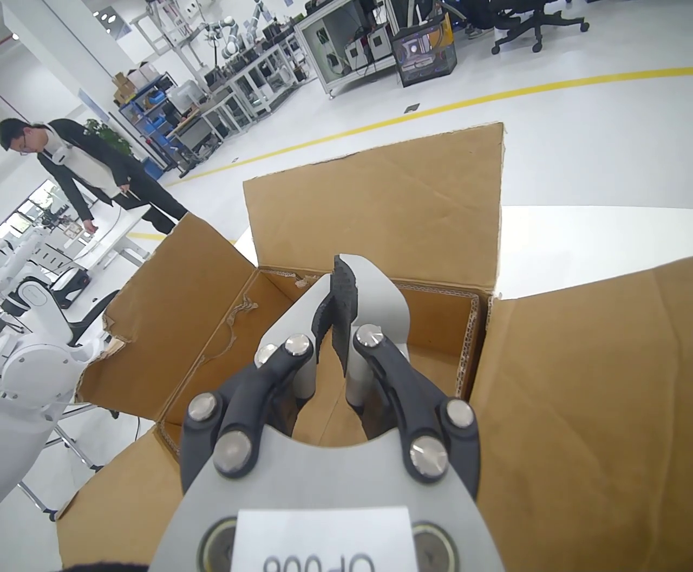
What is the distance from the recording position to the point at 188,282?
0.312 metres

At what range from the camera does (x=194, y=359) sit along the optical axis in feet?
1.064

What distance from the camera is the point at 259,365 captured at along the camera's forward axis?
81 mm

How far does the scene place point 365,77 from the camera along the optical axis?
3.060 meters

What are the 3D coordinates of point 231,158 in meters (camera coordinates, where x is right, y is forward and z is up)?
(-1.554, 3.822, 1.751)

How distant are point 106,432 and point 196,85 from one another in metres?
5.370

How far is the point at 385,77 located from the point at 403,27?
1.745 feet

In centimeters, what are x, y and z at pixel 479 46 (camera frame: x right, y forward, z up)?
(131.2, 219.2, 210.4)

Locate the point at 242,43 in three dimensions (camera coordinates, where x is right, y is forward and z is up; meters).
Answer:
(-1.478, 3.888, 3.684)

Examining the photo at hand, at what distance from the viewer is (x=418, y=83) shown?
2.314 m

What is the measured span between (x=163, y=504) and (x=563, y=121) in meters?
1.993

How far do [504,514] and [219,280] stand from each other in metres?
0.344

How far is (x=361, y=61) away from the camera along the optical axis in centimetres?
273.6

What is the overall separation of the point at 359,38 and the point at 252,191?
10.875 ft

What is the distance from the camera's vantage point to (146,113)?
4.545m

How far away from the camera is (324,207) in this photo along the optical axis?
276mm

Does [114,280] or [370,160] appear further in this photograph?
[114,280]

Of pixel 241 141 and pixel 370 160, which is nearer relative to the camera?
pixel 370 160

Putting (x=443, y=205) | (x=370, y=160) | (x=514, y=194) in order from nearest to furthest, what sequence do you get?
(x=443, y=205), (x=370, y=160), (x=514, y=194)

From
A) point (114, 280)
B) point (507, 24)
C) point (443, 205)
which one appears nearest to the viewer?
point (443, 205)

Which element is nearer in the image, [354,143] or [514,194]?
[514,194]

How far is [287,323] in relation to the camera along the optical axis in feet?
0.321
